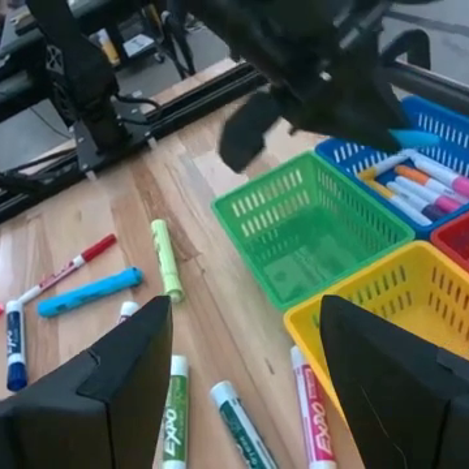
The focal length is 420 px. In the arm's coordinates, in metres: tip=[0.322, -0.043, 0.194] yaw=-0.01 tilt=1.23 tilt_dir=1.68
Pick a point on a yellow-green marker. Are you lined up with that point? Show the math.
Yellow-green marker: pixel (162, 239)
Spot straight below the gripper: below the image
Offset right in the image ≈ -0.126 m
Offset up in the image ≈ 0.274 m
Image right, in the arm's axes = (cos(yaw), sin(yaw)) = (cos(-0.01), sin(-0.01)) = (1.000, -0.010)
Image up, in the arm's axes = (-sin(yaw), cos(yaw)) = (0.010, 1.000)
Move = offset right × image right + offset up × image up = -0.126 × (1.000, -0.010) + 0.274 × (0.010, 1.000) = (-0.123, 0.275) m
Target = tip + move = (0.322, -0.043) + (-0.123, 0.275) = (0.199, 0.232) m
Length of the move = √((-0.123)² + 0.275²) = 0.301 m
Lined up (within 0.02 m)? 0.301 ≥ 0.02, so no
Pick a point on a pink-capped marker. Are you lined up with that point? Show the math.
Pink-capped marker: pixel (313, 411)
Spot straight below the gripper: below the image
Offset right in the image ≈ -0.003 m
Offset up in the image ≈ 0.062 m
Image right, in the arm's axes = (cos(yaw), sin(yaw)) = (cos(-0.01), sin(-0.01)) = (1.000, -0.010)
Image up, in the arm's axes = (-sin(yaw), cos(yaw)) = (0.010, 1.000)
Move = offset right × image right + offset up × image up = -0.003 × (1.000, -0.010) + 0.062 × (0.010, 1.000) = (-0.002, 0.062) m
Target = tip + move = (0.322, -0.043) + (-0.002, 0.062) = (0.320, 0.019) m
Length of the move = √((-0.002)² + 0.062²) = 0.062 m
Lined up (within 0.02 m)? 0.062 ≥ 0.02, so no
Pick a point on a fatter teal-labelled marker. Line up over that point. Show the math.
Fatter teal-labelled marker: pixel (176, 408)
Spot straight below the gripper: below the image
Offset right in the image ≈ -0.101 m
Offset up in the image ≈ 0.081 m
Image right, in the arm's axes = (cos(yaw), sin(yaw)) = (cos(-0.01), sin(-0.01)) = (1.000, -0.010)
Image up, in the arm's axes = (-sin(yaw), cos(yaw)) = (0.010, 1.000)
Move = offset right × image right + offset up × image up = -0.101 × (1.000, -0.010) + 0.081 × (0.010, 1.000) = (-0.100, 0.082) m
Target = tip + move = (0.322, -0.043) + (-0.100, 0.082) = (0.222, 0.039) m
Length of the move = √((-0.100)² + 0.082²) = 0.129 m
Lined up to begin with (within 0.02 m)? 0.129 ≥ 0.02, so no
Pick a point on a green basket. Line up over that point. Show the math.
Green basket: pixel (310, 228)
Spot straight below the gripper: below the image
Offset right in the image ≈ 0.029 m
Offset up in the image ≈ 0.244 m
Image right, in the arm's axes = (cos(yaw), sin(yaw)) = (cos(-0.01), sin(-0.01)) = (1.000, -0.010)
Image up, in the arm's axes = (-sin(yaw), cos(yaw)) = (0.010, 1.000)
Move = offset right × image right + offset up × image up = 0.029 × (1.000, -0.010) + 0.244 × (0.010, 1.000) = (0.031, 0.244) m
Target = tip + move = (0.322, -0.043) + (0.031, 0.244) = (0.353, 0.201) m
Length of the move = √(0.031² + 0.244²) = 0.246 m
Lined up to begin with (within 0.02 m)? 0.246 ≥ 0.02, so no
